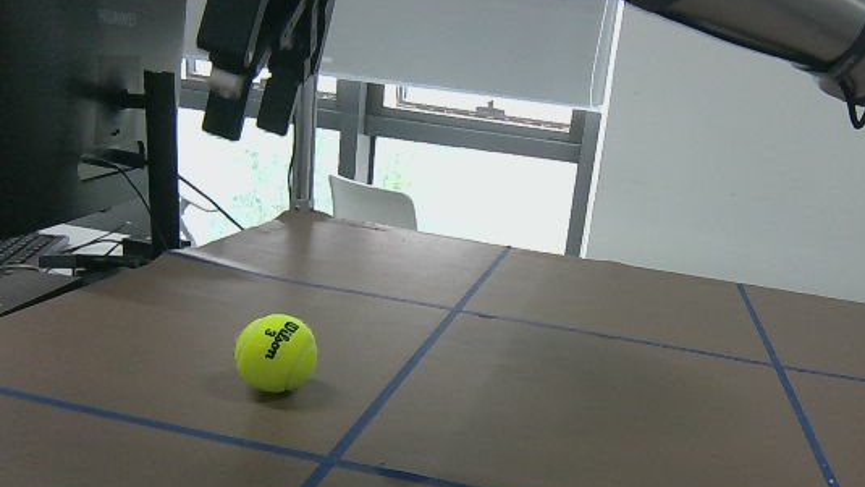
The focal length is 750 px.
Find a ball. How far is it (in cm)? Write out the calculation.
Position in the image: (275, 351)
Opposite edges: (235, 353), (317, 353)
Size in pixels = 317 - 235 = 82 px
Physical size ~ 6.8 cm
Distance = focal length * physical size / size in pixels = 750 * 6.8 / 82 = 62.2 cm
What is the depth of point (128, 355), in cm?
69.5
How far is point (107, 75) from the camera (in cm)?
101.2
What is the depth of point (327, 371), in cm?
72.2
